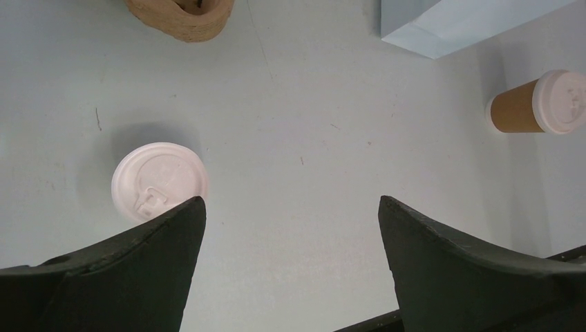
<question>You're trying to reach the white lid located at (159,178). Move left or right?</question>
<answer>left</answer>
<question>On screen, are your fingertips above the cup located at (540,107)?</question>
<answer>no</answer>
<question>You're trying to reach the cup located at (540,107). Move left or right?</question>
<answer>right</answer>
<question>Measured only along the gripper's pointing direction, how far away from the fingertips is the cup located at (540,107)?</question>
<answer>23.4cm</answer>
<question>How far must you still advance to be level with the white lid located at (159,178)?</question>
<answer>11.0cm</answer>
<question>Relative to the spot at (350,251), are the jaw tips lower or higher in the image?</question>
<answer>higher</answer>
